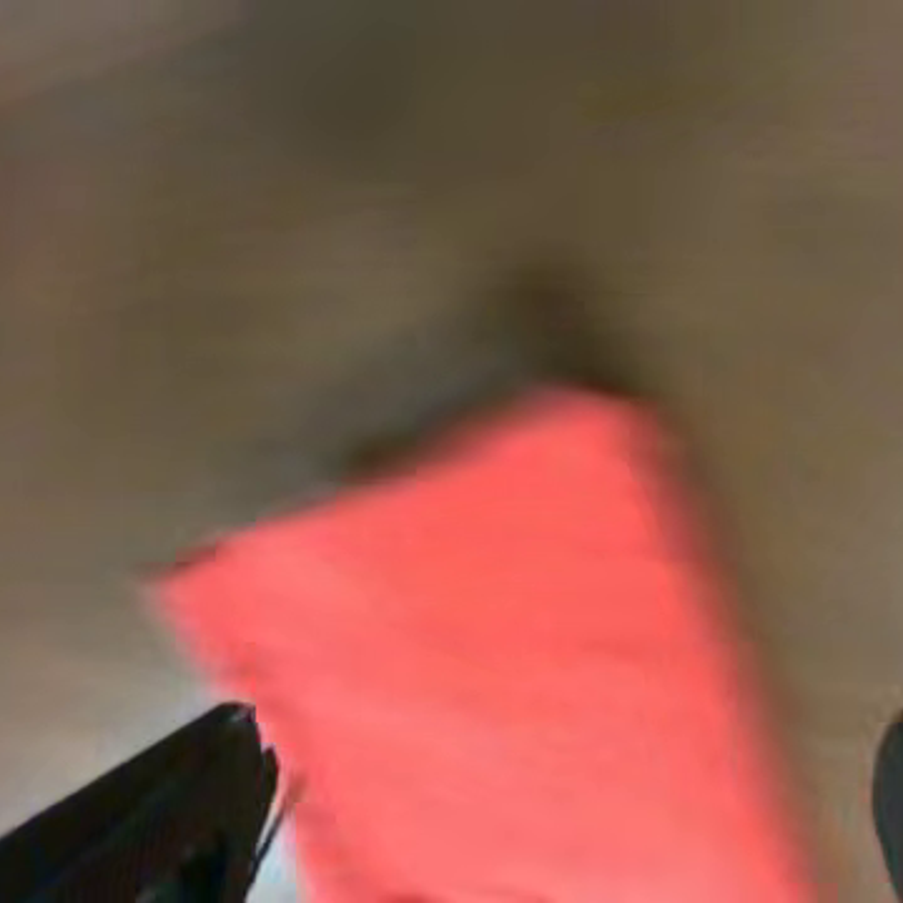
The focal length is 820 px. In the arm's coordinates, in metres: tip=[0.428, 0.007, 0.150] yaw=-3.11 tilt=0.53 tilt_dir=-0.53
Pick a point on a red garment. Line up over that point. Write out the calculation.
Red garment: at (457, 625)
Where the gripper would land: (817, 495)
Offset right in the image ≈ -0.123 m
Offset up in the image ≈ -0.060 m
Image right, in the arm's axes = (cos(yaw), sin(yaw)) = (cos(-3.11), sin(-3.11)) = (-1.000, -0.032)
Image up, in the arm's axes = (-sin(yaw), cos(yaw)) = (0.032, -1.000)
Move = offset right × image right + offset up × image up = -0.123 × (-1.000, -0.032) + (-0.060) × (0.032, -1.000) = (0.121, 0.064) m
Goal = tip + move = (0.428, 0.007) + (0.121, 0.064) = (0.549, 0.071) m
Length of the move = √(0.121² + 0.064²) = 0.137 m
Lined up before the move (within 0.02 m)? 0.137 ≥ 0.02, so no
